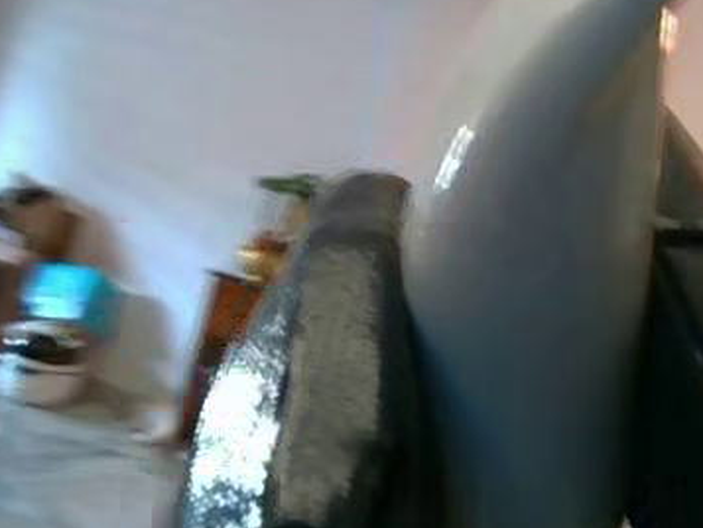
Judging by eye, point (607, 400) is 2.8 in from the camera.
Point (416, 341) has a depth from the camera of 2.7 in.
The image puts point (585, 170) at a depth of 2.4 in.
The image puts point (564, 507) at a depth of 2.9 in.
